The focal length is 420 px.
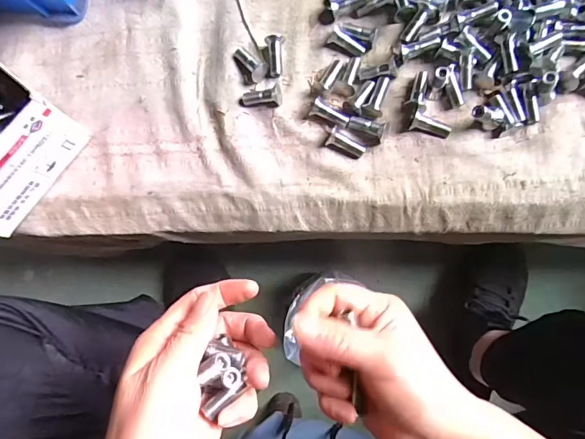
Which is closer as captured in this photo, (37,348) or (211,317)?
(211,317)

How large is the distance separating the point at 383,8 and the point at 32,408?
45.7 centimetres

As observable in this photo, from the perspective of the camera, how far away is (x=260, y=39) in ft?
1.34

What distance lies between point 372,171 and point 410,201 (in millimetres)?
43

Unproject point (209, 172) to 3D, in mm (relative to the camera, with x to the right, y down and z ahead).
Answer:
(-77, -44, 393)

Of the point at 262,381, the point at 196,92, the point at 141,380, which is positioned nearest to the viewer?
the point at 141,380

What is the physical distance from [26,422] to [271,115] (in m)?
0.32

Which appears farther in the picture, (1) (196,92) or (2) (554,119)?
(1) (196,92)

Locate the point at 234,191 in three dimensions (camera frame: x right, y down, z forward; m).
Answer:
(-0.052, -0.026, 0.383)

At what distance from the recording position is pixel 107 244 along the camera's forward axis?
0.62m

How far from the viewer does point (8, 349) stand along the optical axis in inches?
12.94

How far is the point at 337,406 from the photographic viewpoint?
0.25 metres

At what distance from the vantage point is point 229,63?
404 mm

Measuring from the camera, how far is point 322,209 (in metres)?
0.38

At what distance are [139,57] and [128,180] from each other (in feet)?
0.41

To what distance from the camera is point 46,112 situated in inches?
13.82

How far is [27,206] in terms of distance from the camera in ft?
1.32

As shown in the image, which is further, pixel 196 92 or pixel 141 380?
pixel 196 92

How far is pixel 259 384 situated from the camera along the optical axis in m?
0.24

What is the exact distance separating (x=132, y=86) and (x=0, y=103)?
4.51 inches

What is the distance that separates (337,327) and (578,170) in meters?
0.27

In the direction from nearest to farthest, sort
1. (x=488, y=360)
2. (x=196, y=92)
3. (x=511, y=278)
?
(x=196, y=92) < (x=488, y=360) < (x=511, y=278)

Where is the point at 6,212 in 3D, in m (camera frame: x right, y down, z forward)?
(-0.259, -0.006, 0.387)
